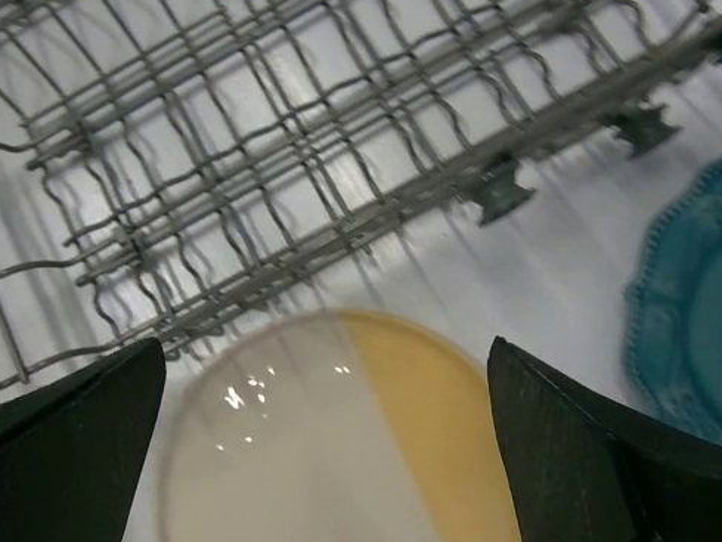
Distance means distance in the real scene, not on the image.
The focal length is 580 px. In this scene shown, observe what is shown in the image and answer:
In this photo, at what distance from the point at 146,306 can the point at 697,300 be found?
30.8 centimetres

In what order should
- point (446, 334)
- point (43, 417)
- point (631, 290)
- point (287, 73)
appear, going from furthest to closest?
1. point (287, 73)
2. point (446, 334)
3. point (631, 290)
4. point (43, 417)

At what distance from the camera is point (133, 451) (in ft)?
0.42

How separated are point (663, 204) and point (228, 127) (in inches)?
10.03

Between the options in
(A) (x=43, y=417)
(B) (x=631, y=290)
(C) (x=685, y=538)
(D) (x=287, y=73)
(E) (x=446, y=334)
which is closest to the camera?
(C) (x=685, y=538)

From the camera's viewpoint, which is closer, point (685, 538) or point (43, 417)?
point (685, 538)

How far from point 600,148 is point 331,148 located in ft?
0.50

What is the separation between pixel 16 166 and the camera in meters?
0.37

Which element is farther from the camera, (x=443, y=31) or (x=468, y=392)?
(x=443, y=31)

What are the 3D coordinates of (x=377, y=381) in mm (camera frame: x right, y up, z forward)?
(9, -61, 321)

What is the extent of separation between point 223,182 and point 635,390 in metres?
0.26

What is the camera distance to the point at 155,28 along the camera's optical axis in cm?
37.1

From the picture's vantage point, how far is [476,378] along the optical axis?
0.31 meters

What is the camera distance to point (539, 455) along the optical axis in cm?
10.8

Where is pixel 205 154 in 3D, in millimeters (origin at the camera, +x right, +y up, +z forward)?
(-94, 71, 351)

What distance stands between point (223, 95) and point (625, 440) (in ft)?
1.08

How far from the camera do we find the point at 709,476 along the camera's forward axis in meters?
0.07

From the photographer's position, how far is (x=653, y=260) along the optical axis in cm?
29.8

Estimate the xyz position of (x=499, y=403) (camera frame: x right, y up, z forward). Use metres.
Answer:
(0.032, -0.031, 0.136)

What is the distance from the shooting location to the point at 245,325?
13.16 inches

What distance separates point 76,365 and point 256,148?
0.558ft

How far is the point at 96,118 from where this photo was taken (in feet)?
1.20

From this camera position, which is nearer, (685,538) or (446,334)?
(685,538)
